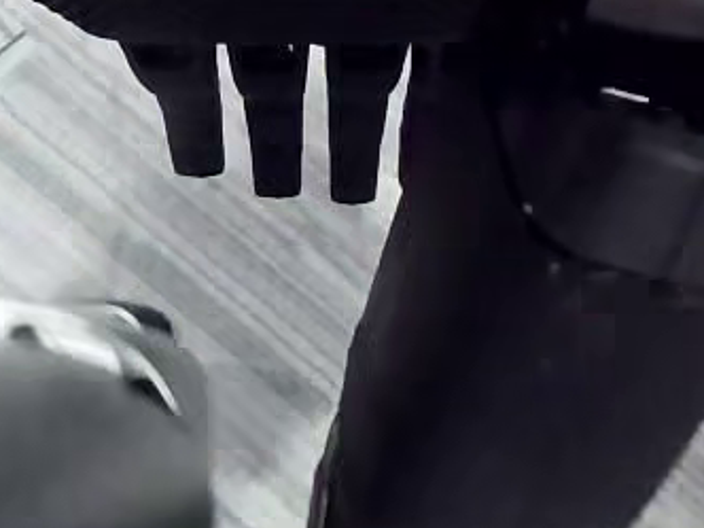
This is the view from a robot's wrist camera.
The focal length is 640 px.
Query: Can you tell how far the spot at x=141, y=266 is from the camera?
a) 118.4 centimetres b) 55.7 centimetres c) 26.2 centimetres
Result: b
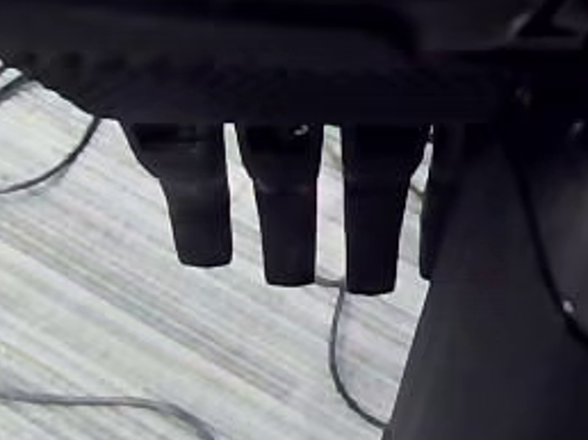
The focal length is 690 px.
Query: Can you tell how far the spot at x=518, y=288 is from the camera?
a) 6.5 centimetres b) 12.9 centimetres
Result: a
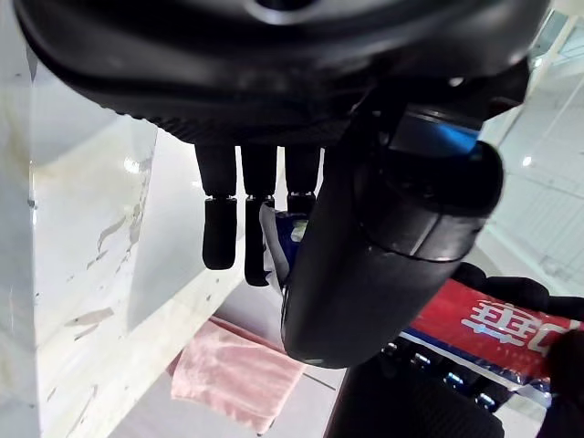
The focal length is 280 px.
Query: Can you tell how far the spot at x=34, y=100 is from the camera?
a) 16.6 centimetres b) 5.6 centimetres c) 9.7 centimetres
Result: c
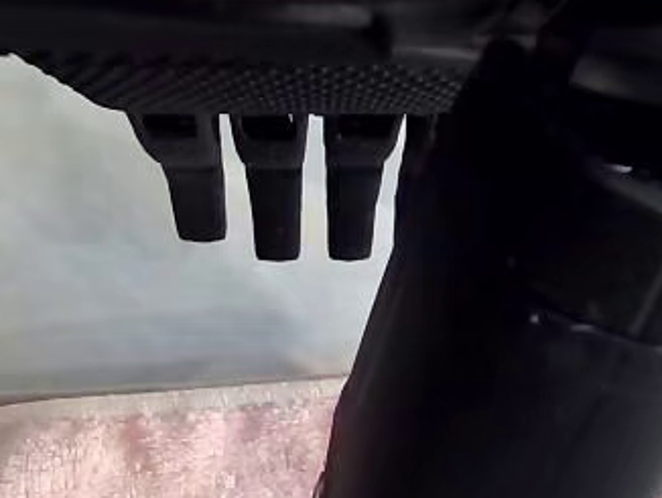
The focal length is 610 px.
Query: Can you tell how far the spot at x=309, y=454 is from the camera?
a) 32.4 centimetres b) 111.6 centimetres c) 60.1 centimetres d) 17.4 centimetres
Result: d
